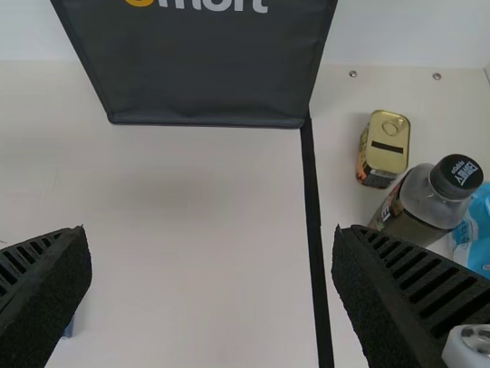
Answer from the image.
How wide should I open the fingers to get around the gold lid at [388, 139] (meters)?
0.054

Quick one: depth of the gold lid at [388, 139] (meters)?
0.482

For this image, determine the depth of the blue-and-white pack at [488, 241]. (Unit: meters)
0.413

